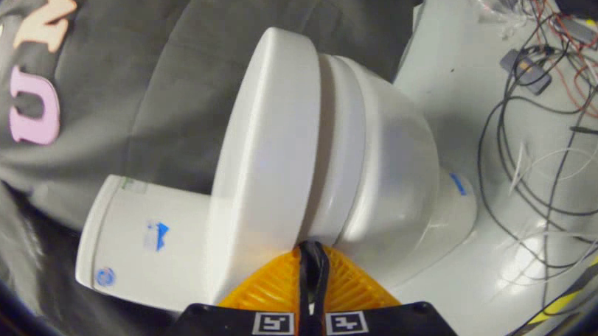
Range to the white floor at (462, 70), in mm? The white floor at (462, 70) is at a depth of 448 mm.
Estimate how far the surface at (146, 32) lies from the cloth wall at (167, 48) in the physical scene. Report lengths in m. The vector from the cloth wall at (167, 48) to the surface at (146, 32) has a length of 0.100 m.
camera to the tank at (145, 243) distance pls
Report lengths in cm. The tank at (145, 243) lies at roughly 39.5 cm from the camera.
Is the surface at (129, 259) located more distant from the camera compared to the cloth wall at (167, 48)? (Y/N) N
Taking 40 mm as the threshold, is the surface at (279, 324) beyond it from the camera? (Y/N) Y
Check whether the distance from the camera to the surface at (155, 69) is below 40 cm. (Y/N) N
